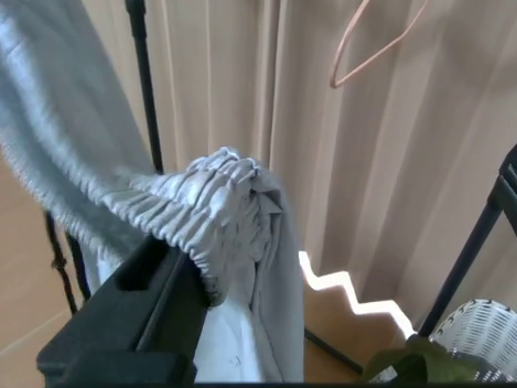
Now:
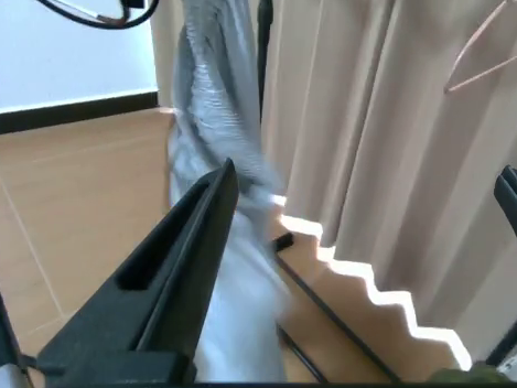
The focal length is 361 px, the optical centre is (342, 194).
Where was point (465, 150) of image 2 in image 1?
[376, 127]
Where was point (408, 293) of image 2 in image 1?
[346, 273]
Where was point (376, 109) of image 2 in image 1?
[282, 95]
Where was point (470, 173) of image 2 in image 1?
[384, 149]
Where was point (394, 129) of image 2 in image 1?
[304, 114]
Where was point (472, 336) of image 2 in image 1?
[411, 302]
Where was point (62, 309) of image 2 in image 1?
out of view
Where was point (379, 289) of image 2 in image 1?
[317, 274]
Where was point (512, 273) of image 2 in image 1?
[436, 239]
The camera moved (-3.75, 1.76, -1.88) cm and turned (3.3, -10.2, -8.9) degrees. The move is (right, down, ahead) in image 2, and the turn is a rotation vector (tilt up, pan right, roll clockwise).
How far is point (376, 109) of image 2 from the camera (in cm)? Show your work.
Same point in image 1: (282, 95)
Lens distortion: small
Without the rotation = (282, 95) rotated by (-3.3, 10.2, 8.9) degrees = (361, 115)
Shift in x = 361 - 376 = -15 px
Pixels from centre = 361 - 342 = 19 px
Depth = (focal length × move right - pixels from centre × move ahead) / shift = (361 × (-3.75) - 19 × (-1.88)) / (-15) = (-1353.75 - (-35.72)) / (-15) = -1318.03 / (-15) = 87.9 cm
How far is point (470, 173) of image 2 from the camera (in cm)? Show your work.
Same point in image 1: (384, 149)
Lens distortion: small
Without the rotation = (384, 149) rotated by (-3.3, 10.2, 8.9) degrees = (456, 181)
Shift in x = 456 - 470 = -14 px
Pixels from centre = 456 - 342 = 114 px
Depth = (focal length × move right - pixels from centre × move ahead) / shift = (361 × (-3.75) - 114 × (-1.88)) / (-14) = (-1353.75 - (-214.32)) / (-14) = -1139.43 / (-14) = 81.4 cm
